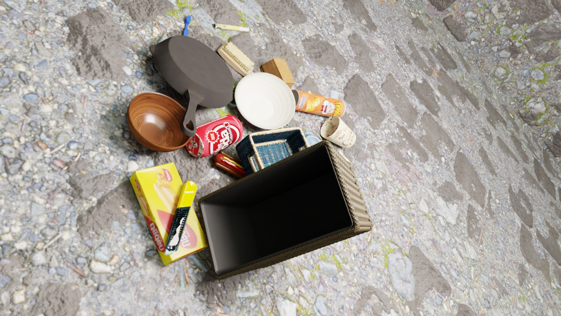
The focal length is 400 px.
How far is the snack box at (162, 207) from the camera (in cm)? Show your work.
Edges: (151, 167), (186, 256)
True size: about 20.0 cm
Apparent size = sqrt((186 - 151)^2 + (256 - 167)^2) = 96 px
Depth = focal length * true size / apparent size = 400 * 20.0 / 96 = 83.3 cm
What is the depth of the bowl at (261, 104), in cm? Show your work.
Edges: (234, 100), (295, 100)
True size: about 17.1 cm
Apparent size = 295 - 234 = 61 px
Depth = focal length * true size / apparent size = 400 * 17.1 / 61 = 112.1 cm
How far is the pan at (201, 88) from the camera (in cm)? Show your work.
Edges: (156, 44), (193, 136)
True size: about 24.2 cm
Apparent size = sqrt((193 - 156)^2 + (136 - 44)^2) = 99 px
Depth = focal length * true size / apparent size = 400 * 24.2 / 99 = 97.8 cm
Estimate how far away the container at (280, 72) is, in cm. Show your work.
Edges: (261, 65), (294, 84)
True size: about 11.6 cm
Apparent size = sqrt((294 - 261)^2 + (84 - 65)^2) = 38 px
Depth = focal length * true size / apparent size = 400 * 11.6 / 38 = 122.1 cm
